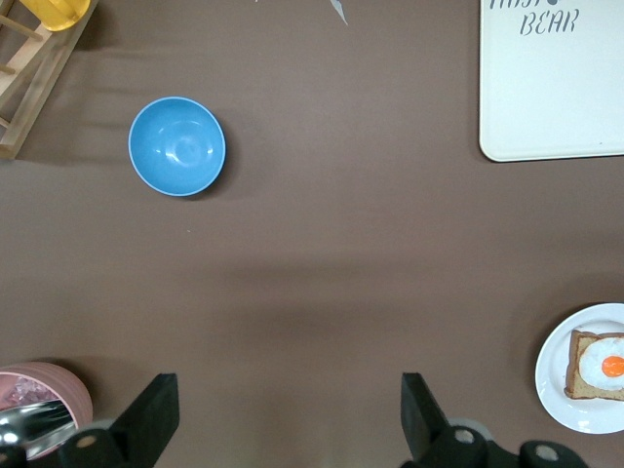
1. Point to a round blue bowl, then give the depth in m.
(177, 146), 0.562 meters
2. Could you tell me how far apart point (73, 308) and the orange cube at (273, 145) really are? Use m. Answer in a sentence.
I can't answer that: there isn't an orange cube in the photo.
